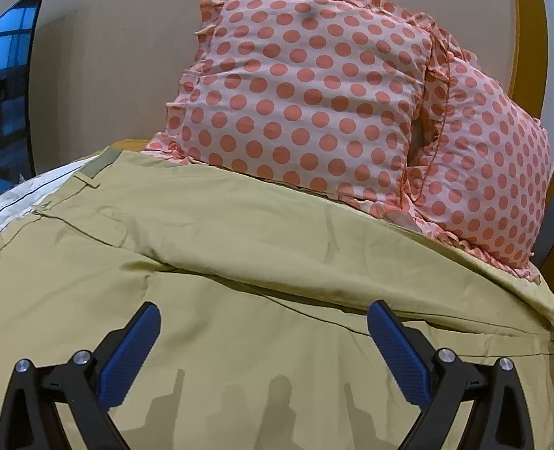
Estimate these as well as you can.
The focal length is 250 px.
<question>Which is the far one, the point near (250, 254) or the spot at pixel (96, 120)? Answer in JSON.</question>
<answer>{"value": "spot at pixel (96, 120)"}</answer>
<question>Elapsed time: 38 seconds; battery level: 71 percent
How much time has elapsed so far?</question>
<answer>38 seconds</answer>
<question>Checking: how far is the spot at pixel (271, 195) from my camera right now in centimetres? Roughly is fine. Answer in JSON.</question>
<answer>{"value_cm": 35}</answer>
<question>How far from the spot at pixel (96, 120) is the point near (250, 254) in centimetres? Roughly is fine. Answer in JSON.</question>
<answer>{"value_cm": 65}</answer>
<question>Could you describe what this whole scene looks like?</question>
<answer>A piece of plain khaki-coloured fabric with stitched seams is spread out in the foreground, with two dark gripper fingers with blue pads reaching in from the bottom. Behind it are ruffled pink pillows covered in reddish polka dots, set against a plain greyish-beige background.</answer>
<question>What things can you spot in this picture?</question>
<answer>khaki fabric, polka-dot ruffled pillows, two gripper fingers with blue pads</answer>
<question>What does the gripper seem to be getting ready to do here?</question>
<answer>It seems to be about to handle or fold the khaki cloth spread out in front of it.</answer>
